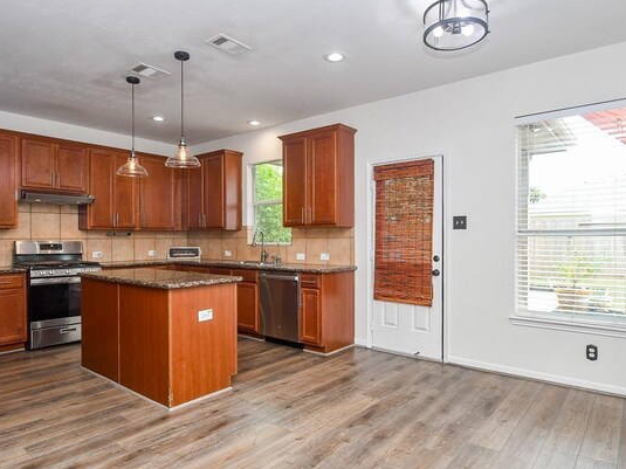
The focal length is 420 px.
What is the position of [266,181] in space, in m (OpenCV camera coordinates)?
(-0.67, -0.76, 6.07)

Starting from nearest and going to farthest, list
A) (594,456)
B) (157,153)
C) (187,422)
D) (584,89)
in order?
(594,456) < (187,422) < (584,89) < (157,153)

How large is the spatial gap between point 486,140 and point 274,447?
3201 millimetres

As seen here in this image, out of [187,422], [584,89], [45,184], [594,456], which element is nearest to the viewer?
[594,456]

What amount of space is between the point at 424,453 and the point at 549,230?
2.26 m

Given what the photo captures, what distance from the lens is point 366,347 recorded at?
4.77 metres

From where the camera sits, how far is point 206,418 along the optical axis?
9.58ft

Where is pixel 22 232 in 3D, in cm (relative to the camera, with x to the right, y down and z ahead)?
(-364, -3, 527)

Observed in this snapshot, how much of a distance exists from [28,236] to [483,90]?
5559 mm

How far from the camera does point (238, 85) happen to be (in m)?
4.24

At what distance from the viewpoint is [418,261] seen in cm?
439

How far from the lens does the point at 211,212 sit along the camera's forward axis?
625 centimetres

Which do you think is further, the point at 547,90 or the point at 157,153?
the point at 157,153

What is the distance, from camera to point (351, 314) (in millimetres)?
4877

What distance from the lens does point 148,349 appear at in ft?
10.6

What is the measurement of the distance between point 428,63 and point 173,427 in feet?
11.5

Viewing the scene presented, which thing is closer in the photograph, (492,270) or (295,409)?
(295,409)

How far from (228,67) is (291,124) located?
1.90 metres

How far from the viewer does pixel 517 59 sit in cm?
362

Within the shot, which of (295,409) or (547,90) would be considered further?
(547,90)

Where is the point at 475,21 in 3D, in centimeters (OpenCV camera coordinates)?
(87, -113, 225)

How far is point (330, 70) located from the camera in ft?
12.7

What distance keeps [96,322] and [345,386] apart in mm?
2305
